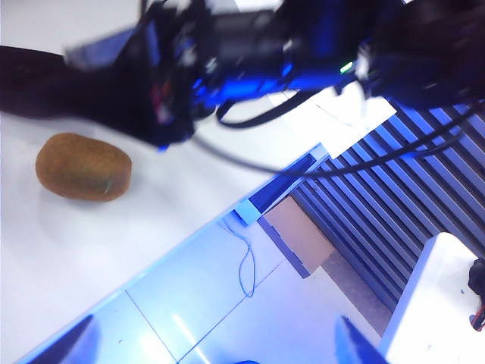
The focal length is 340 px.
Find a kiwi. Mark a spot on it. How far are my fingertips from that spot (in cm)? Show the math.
Where the fingertips would meet: at (215, 320), depth ≈ 9.5 cm
Kiwi: at (83, 167), depth ≈ 25.8 cm
Forward = object depth - fingertip depth = 25.8 - 9.5 = 16.3 cm
Right of the fingertips ≈ -11.4 cm
Down from the fingertips ≈ -5.0 cm
Total distance = √(forward² + right² + down²) = √(16.3² + (-11.4)² + (-5.0)²) = 20.5 cm
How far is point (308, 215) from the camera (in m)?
1.403
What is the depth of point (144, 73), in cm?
18.6
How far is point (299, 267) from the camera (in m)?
1.262
